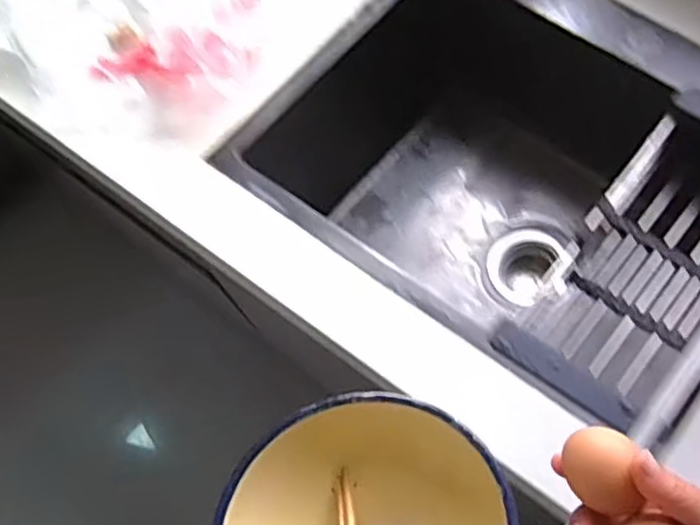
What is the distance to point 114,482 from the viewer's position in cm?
166.2

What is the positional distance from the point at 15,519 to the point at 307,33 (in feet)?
4.139

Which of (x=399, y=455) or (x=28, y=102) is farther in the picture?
(x=28, y=102)

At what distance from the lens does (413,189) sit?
103.2cm

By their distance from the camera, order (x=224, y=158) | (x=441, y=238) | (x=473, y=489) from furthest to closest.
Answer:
(x=441, y=238)
(x=224, y=158)
(x=473, y=489)

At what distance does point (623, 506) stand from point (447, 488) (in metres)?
0.123

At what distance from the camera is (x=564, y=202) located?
102.3 cm

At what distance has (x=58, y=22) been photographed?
94.5cm

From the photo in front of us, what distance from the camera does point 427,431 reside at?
430mm

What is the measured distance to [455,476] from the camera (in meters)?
0.421

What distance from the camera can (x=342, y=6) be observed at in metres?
0.918

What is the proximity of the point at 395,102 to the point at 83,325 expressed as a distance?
42.24 inches

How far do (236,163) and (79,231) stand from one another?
112.2 centimetres

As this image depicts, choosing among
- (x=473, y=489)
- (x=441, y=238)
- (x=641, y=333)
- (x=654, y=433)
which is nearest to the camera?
(x=473, y=489)

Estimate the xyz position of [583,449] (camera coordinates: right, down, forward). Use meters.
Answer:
(0.128, 0.101, 0.355)

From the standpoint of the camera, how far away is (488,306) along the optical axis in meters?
0.907

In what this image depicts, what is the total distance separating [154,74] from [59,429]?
1.078m

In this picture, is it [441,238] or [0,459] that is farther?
[0,459]

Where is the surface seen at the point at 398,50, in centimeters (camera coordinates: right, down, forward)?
(7.9, -28.7, 104.9)

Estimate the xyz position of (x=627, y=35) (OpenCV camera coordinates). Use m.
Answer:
(0.329, -0.262, 0.826)

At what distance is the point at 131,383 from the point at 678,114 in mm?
1430

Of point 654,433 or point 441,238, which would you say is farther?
point 441,238

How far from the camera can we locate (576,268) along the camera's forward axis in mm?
761
